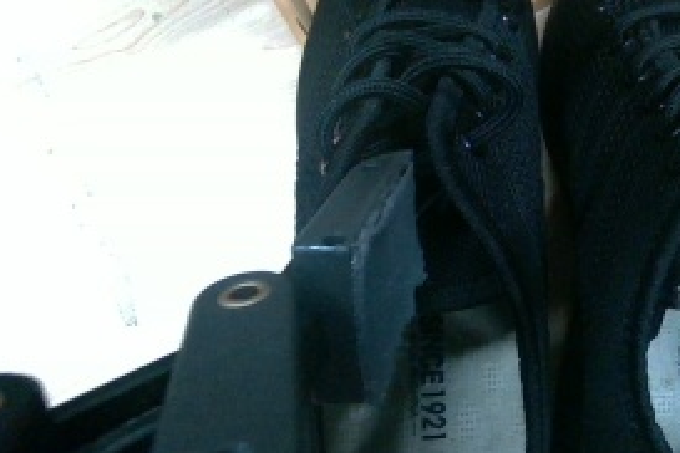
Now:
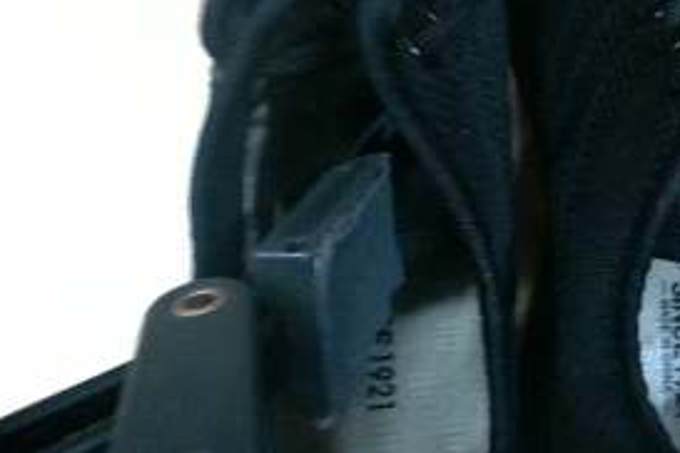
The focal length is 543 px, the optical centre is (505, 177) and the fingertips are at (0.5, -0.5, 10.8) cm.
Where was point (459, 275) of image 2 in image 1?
[501, 321]
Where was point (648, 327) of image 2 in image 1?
[668, 370]
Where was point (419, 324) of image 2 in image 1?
[467, 365]
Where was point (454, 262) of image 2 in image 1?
[497, 310]
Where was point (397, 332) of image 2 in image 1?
[447, 371]
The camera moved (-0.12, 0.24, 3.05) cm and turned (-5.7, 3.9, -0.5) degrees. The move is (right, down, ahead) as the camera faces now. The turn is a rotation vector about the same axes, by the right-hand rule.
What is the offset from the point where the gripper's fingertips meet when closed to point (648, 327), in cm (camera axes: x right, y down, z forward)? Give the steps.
In image 1: (668, 370)
Lens distortion: small
Without the rotation = (668, 370) rotated by (5.7, -3.9, 0.5) degrees = (623, 309)
Parallax in x = 623 - 648 = -25 px
Pixels from centre = 623 - 505 = 118 px
Depth = (focal length × move right - pixels from centre × move ahead) / parallax = (543 × (-0.12) - 118 × 3.05) / (-25) = (-65.16 - 359.9) / (-25) = -425.06 / (-25) = 17.0 cm
Right of the camera = (x - centre x) × depth / focal length = (648 - 505) × 17.0 / 543 = 4.5 cm
Down from the camera = (y - centre y) × depth / focal length = (327 - 177) × 17.0 / 543 = 4.7 cm
Offset = (right, down, depth) - fingertips = (4.5, 4.7, 17.0) - (0.5, -0.5, 10.8) = (4.0, 5.2, 6.2) cm
If I closed now, would that point be between the fingertips? no
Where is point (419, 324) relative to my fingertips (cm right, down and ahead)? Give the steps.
In image 1: (467, 365)
Lens distortion: small
Without the rotation = (467, 365) rotated by (5.7, -3.9, 0.5) degrees = (430, 307)
Parallax in y = 307 - 324 = -17 px
Pixels from centre = 307 - 177 = 130 px
Depth = (focal length × move down - pixels from centre × move ahead) / parallax = (543 × 0.24 - 130 × 3.05) / (-17) = (130.32 - 396.5) / (-17) = -266.18 / (-17) = 15.7 cm
Right of the camera = (x - centre x) × depth / focal length = (419 - 505) × 15.7 / 543 = -2.5 cm
Down from the camera = (y - centre y) × depth / focal length = (324 - 177) × 15.7 / 543 = 4.3 cm
Offset = (right, down, depth) - fingertips = (-2.5, 4.3, 15.7) - (0.5, -0.5, 10.8) = (-3.0, 4.8, 4.9) cm
If I closed now, would that point be between the fingertips? no
